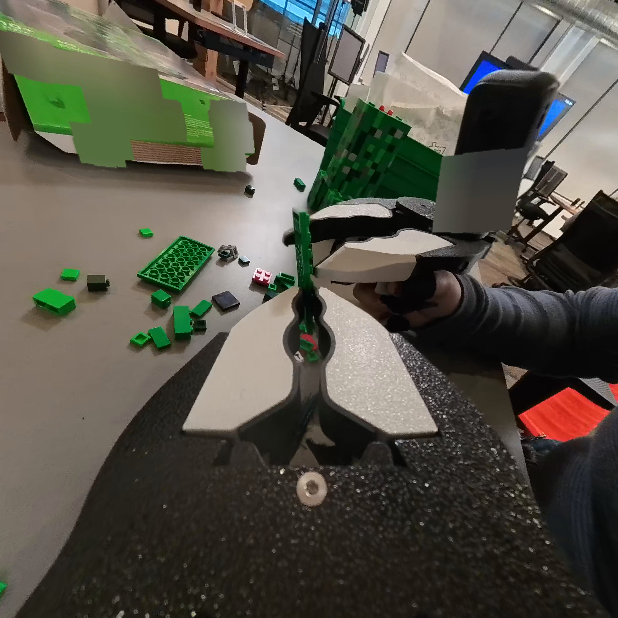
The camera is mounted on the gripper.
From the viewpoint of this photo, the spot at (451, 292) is 21.0 cm away.
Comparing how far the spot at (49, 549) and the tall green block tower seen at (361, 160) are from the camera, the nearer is the spot at (49, 549).
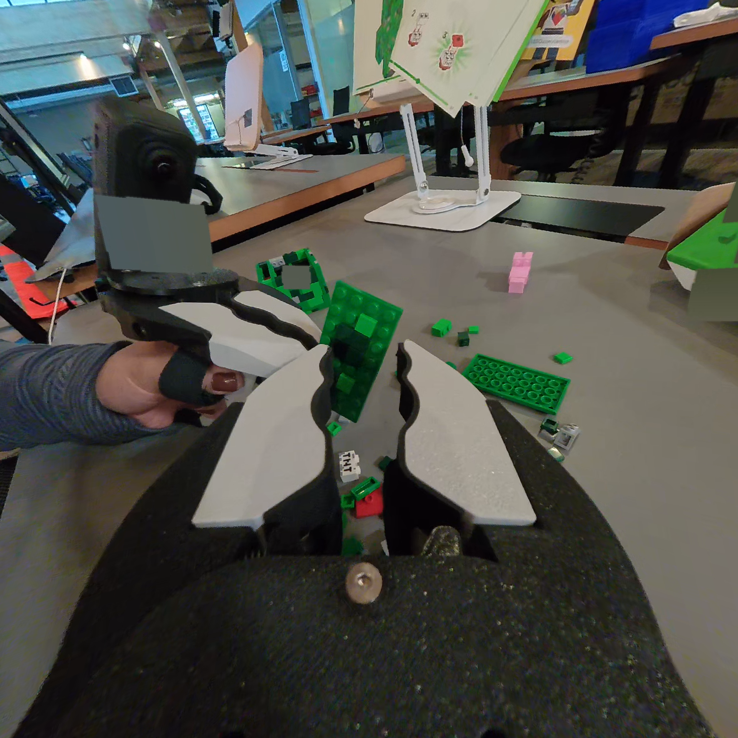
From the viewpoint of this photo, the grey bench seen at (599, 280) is 29.1 cm away.
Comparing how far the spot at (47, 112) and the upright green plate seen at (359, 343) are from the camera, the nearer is the upright green plate seen at (359, 343).
